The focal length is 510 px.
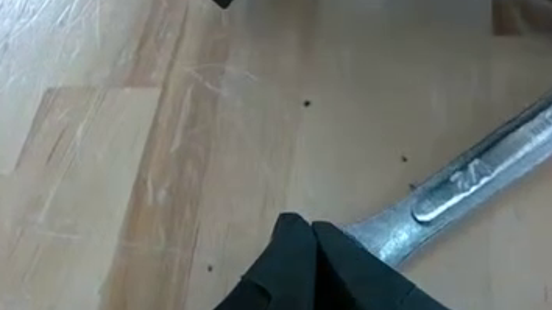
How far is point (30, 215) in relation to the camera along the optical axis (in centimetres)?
14.1

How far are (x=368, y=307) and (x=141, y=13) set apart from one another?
12.9cm

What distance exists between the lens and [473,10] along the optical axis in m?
0.13

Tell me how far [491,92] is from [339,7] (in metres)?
0.05

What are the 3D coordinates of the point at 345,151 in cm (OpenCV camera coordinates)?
(1.7, -0.1, 12.3)

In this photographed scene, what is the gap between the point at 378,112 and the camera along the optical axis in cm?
12.6

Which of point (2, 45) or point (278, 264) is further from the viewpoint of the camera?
point (2, 45)

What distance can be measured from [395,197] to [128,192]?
0.07 metres

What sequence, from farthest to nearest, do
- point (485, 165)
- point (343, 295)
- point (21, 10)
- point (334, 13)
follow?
point (21, 10) → point (334, 13) → point (485, 165) → point (343, 295)

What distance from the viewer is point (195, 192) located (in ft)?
0.43

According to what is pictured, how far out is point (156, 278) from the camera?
124 millimetres

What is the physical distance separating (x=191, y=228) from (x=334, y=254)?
5.2 cm

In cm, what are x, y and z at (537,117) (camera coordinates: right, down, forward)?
(5.8, -0.8, 11.3)

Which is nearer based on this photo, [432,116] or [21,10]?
[432,116]

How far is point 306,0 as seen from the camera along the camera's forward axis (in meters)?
0.15

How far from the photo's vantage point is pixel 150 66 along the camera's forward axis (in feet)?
0.50

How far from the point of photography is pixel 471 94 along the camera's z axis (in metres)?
0.12

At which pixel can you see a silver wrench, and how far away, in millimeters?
[537,155], 111 millimeters
